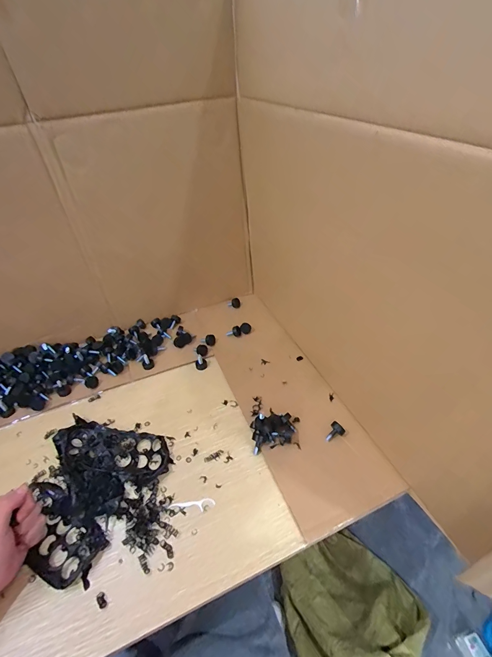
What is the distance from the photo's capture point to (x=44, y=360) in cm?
70.2

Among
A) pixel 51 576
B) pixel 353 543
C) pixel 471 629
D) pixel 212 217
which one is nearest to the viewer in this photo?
pixel 51 576

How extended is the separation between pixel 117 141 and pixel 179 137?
0.116 metres

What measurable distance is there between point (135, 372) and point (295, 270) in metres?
0.406

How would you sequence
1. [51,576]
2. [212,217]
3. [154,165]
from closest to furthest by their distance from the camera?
[51,576]
[154,165]
[212,217]

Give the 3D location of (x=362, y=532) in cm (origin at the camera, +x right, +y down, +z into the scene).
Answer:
(38.1, 66.8, 107.5)

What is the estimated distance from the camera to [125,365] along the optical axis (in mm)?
710

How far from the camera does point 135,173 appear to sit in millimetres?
644

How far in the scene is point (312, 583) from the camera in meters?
0.920

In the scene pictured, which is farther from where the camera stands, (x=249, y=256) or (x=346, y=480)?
(x=249, y=256)

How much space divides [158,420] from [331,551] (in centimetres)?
83.0

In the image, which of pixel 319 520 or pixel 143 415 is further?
pixel 143 415

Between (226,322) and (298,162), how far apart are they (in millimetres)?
374

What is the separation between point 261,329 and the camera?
76.2 cm

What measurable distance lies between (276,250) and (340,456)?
0.443m

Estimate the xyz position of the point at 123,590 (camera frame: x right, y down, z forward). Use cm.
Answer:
(-15.7, 33.6, 42.1)

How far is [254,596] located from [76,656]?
269 millimetres

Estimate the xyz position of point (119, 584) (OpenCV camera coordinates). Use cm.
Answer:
(-16.5, 33.2, 42.7)

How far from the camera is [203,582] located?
0.422 m

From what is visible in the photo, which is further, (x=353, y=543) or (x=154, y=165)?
(x=353, y=543)

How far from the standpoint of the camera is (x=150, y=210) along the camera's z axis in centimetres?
71.1

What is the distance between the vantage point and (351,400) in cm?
58.7

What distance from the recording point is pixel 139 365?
70.8 cm
